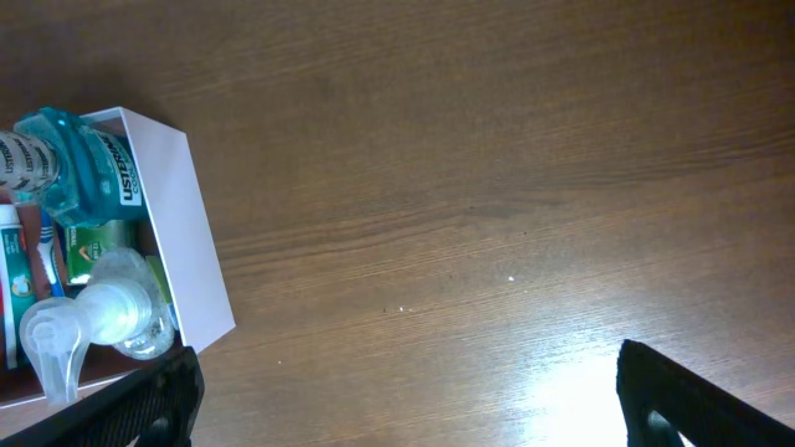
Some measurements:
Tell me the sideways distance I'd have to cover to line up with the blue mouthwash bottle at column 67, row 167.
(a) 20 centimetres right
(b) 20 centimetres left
b

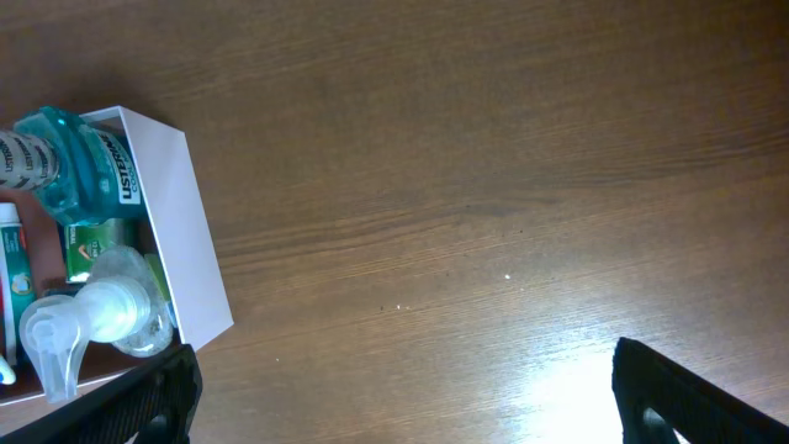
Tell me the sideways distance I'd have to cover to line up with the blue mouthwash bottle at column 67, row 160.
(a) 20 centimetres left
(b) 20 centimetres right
a

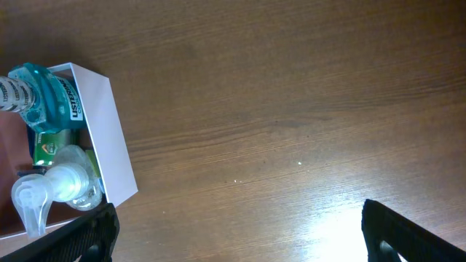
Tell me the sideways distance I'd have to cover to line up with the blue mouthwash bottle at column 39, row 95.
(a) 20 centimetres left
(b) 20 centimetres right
a

